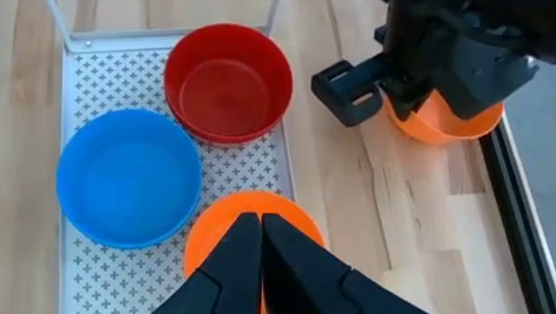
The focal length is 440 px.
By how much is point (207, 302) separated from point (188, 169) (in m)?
0.340

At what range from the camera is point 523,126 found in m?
1.604

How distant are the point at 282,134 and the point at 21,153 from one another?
0.259 metres

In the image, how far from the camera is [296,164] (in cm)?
45.5

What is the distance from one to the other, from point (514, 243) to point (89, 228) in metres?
0.407

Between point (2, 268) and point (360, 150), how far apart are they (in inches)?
14.22

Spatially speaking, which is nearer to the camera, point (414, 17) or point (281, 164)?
point (414, 17)

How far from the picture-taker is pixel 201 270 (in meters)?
0.073

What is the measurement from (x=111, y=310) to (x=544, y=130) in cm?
164.2

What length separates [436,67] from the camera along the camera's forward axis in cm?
33.9

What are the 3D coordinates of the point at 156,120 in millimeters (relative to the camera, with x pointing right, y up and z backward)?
(-108, 32, -384)

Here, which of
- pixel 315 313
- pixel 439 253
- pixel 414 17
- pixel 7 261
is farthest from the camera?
pixel 439 253

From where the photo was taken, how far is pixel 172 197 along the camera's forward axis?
1.302 ft

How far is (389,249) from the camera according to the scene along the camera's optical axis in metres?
0.445

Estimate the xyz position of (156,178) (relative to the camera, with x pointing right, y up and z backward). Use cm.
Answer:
(-11.3, -1.9, -40.1)

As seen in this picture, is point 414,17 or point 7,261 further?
point 7,261

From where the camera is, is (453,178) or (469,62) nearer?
(469,62)

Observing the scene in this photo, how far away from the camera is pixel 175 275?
1.289 ft

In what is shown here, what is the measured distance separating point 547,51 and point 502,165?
0.231 meters

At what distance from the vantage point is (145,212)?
0.390 m

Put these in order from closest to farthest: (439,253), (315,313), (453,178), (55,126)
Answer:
(315,313) → (55,126) → (439,253) → (453,178)

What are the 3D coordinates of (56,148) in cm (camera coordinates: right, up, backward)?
(-21.6, 0.9, -41.1)

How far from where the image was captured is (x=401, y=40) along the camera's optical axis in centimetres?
34.8
